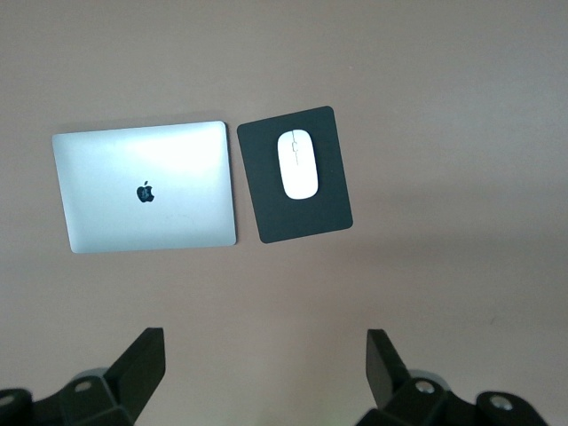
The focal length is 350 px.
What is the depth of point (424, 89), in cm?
55.4
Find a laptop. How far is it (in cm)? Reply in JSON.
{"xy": [145, 188], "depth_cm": 59.2}
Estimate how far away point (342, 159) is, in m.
0.577
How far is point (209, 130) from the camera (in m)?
0.569
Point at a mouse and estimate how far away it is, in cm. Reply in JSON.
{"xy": [296, 159], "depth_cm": 55.8}
